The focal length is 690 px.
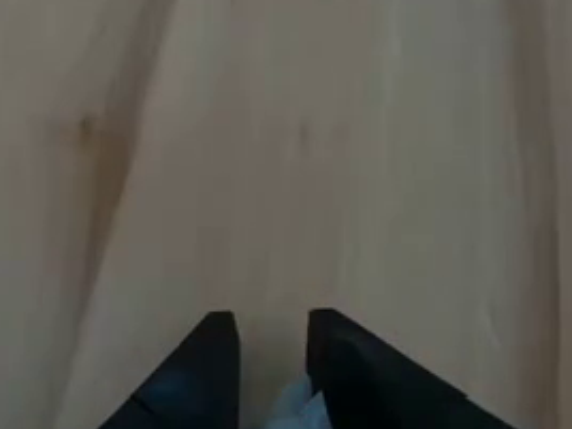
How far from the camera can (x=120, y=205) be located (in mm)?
119

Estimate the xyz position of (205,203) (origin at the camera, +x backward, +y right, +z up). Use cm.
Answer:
(-12.3, -1.5, 0.2)

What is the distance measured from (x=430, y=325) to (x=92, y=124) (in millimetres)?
69

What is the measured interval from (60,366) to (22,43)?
0.062 m

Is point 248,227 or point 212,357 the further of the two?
point 248,227

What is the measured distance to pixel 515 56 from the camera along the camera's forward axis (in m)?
0.150

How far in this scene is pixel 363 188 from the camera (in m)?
0.130

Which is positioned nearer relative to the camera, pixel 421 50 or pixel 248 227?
pixel 248 227

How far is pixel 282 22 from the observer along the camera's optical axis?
0.465 feet

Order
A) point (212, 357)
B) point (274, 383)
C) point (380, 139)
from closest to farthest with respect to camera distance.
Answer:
point (212, 357), point (274, 383), point (380, 139)

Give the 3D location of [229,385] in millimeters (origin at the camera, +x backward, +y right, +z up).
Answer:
(-78, -7, -19)

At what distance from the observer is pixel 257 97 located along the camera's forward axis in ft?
0.438

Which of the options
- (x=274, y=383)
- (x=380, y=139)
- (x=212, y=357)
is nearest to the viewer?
(x=212, y=357)

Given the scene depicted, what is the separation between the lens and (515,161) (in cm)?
13.9

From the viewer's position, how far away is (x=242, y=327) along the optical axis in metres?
0.115

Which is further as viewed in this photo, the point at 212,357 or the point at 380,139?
the point at 380,139

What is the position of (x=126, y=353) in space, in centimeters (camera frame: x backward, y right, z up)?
(-11.0, -2.6, -2.2)

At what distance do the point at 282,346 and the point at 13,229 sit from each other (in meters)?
0.049

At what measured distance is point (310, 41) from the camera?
14.1 centimetres

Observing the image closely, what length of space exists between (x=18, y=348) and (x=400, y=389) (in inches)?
2.42

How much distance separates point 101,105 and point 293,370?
0.059 meters

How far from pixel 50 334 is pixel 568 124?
10.7 cm

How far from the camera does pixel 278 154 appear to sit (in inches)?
5.10
